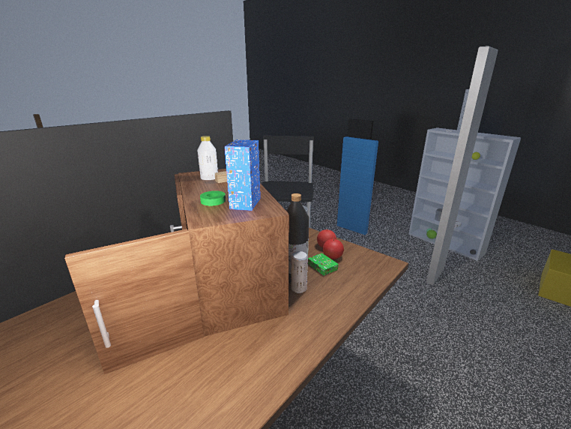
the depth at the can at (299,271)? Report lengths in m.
roughly 0.985 meters
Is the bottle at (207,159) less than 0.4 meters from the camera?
no
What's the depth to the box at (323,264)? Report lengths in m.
roughly 1.137 meters
